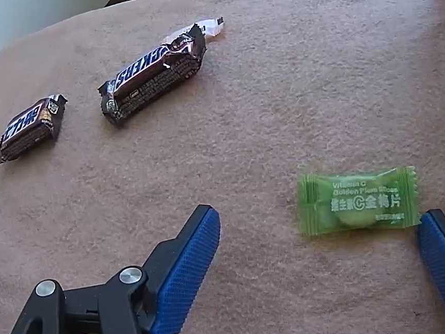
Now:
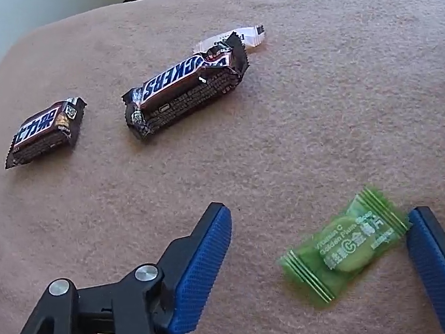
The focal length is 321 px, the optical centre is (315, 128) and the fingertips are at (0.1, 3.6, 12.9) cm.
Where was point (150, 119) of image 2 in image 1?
[122, 105]
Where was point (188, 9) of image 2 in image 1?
[156, 8]
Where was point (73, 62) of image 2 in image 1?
[54, 64]
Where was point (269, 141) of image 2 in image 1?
[226, 114]
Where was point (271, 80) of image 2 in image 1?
[229, 63]
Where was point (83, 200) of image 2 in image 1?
[64, 184]
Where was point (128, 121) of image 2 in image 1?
[103, 110]
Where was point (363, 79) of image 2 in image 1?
[311, 55]
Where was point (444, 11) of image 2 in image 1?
out of view
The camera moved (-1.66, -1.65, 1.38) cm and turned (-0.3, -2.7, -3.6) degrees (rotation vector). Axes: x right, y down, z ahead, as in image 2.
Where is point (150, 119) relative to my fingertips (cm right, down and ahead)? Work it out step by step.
Match in image 1: (122, 105)
Lens distortion: too large to triangulate
Depth ≈ 15.4 cm
Right of the camera ≈ -8.7 cm
Down from the camera ≈ -0.4 cm
Offset = (right, down, depth) - fingertips = (-8.7, -0.4, 15.4) - (0.1, 3.6, 12.9) = (-8.8, -4.0, 2.5) cm
Between the fingers? no
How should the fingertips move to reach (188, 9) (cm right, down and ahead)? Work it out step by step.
Match in image 1: (156, 8)
Lens distortion: too large to triangulate
Depth ≈ 23.2 cm
Right of the camera ≈ -10.3 cm
Down from the camera ≈ -9.6 cm
Offset = (right, down, depth) - fingertips = (-10.3, -9.6, 23.2) - (0.1, 3.6, 12.9) = (-10.4, -13.2, 10.3) cm
Between the fingers? no
